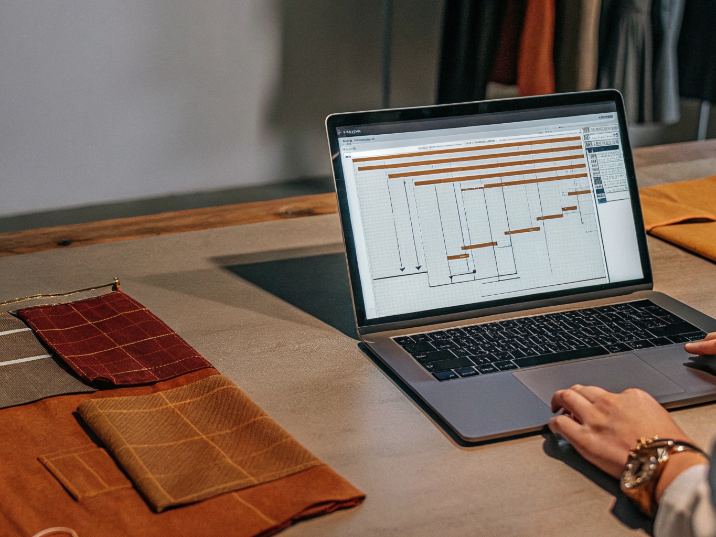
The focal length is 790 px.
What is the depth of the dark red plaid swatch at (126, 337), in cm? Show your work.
Edge pixels: (18, 310), (210, 366)
Actual size: about 22.4 cm
Apparent size = sqrt((210 - 18)^2 + (366 - 310)^2) = 200 px
Depth = focal length * actual size / apparent size = 790 * 22.4 / 200 = 88.5 cm
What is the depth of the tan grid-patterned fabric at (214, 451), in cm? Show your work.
Edge pixels: (79, 405), (320, 463)
Actual size: about 22.0 cm
Apparent size = sqrt((320 - 79)^2 + (463 - 405)^2) = 248 px
Depth = focal length * actual size / apparent size = 790 * 22.0 / 248 = 70.1 cm
